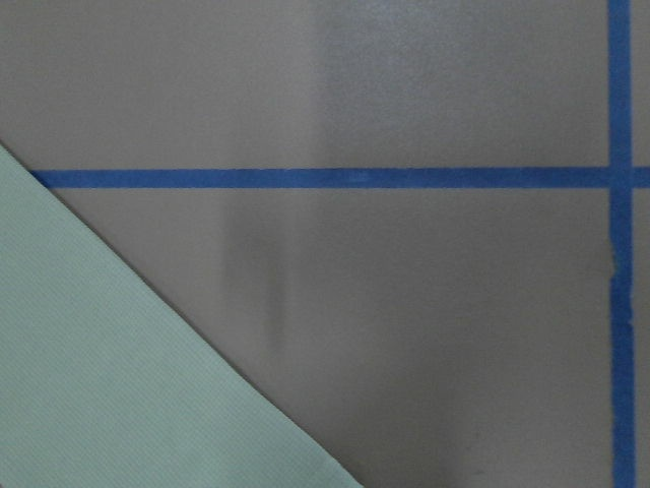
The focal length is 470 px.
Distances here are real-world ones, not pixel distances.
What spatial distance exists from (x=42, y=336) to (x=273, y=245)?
0.138 meters

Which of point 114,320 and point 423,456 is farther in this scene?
point 114,320

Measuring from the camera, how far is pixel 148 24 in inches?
10.08

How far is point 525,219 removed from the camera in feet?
0.728

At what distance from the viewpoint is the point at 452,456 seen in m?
0.222

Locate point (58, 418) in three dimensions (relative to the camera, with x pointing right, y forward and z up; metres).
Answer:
(-0.142, 0.249, -0.093)

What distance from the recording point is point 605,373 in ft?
0.701

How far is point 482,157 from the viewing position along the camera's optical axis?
0.742 feet

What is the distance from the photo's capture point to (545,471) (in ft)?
0.706

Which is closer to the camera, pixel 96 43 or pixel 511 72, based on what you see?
pixel 511 72

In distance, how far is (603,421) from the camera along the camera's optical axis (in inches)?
8.37

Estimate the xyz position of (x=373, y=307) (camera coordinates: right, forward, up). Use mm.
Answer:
(23, 231, -32)

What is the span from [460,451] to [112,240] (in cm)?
20.8

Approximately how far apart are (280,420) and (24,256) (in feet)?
0.551

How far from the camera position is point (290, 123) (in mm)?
241

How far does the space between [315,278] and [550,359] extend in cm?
11.7

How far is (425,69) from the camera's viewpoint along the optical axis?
232 mm

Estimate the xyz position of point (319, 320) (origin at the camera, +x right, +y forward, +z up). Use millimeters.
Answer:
(-3, 234, -39)

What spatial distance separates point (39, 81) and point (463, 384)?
280 mm
